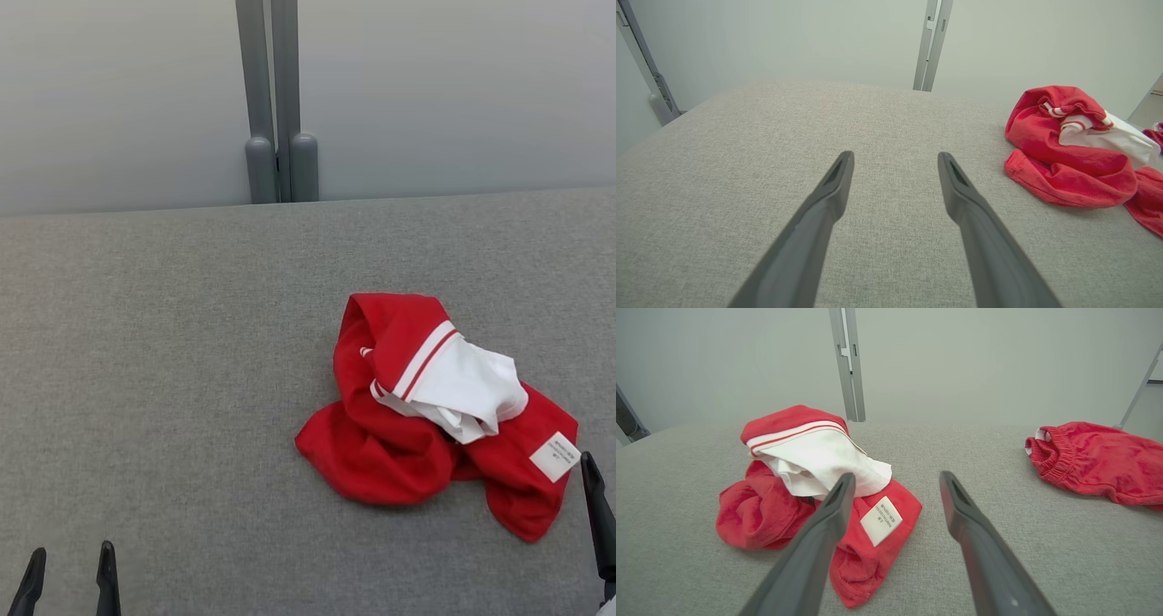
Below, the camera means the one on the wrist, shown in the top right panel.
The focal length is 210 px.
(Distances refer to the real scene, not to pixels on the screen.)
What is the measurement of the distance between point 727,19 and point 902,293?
0.936 metres

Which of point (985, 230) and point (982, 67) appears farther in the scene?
point (982, 67)

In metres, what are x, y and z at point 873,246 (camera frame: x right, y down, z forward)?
(-0.014, 0.088, 0.187)

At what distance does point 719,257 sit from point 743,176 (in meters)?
0.087

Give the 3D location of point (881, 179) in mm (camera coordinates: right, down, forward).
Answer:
(-9, 37, 240)

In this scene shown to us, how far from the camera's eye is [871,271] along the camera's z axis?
0.173 m

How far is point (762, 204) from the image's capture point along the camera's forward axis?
0.668 ft

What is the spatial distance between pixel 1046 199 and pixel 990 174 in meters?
0.065

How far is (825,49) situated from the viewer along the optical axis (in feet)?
2.436

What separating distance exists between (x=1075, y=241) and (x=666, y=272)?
37.1 cm

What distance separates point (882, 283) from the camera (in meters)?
0.167

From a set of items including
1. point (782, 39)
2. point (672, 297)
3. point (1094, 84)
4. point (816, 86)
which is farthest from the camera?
point (1094, 84)

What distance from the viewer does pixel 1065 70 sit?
786mm

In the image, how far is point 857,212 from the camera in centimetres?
20.8

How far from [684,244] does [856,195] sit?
0.153 m

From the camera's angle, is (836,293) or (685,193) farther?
(685,193)

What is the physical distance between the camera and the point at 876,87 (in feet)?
1.523

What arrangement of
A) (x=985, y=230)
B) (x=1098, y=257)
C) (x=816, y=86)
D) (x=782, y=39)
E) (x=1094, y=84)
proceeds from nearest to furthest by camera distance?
(x=985, y=230) < (x=1098, y=257) < (x=816, y=86) < (x=782, y=39) < (x=1094, y=84)

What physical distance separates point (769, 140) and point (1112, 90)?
125.4 cm

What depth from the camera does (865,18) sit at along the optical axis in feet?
2.253

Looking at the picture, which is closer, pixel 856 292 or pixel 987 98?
pixel 856 292

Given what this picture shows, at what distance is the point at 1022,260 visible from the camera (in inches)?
2.22

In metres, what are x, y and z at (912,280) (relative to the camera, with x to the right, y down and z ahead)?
(0.019, 0.110, 0.171)
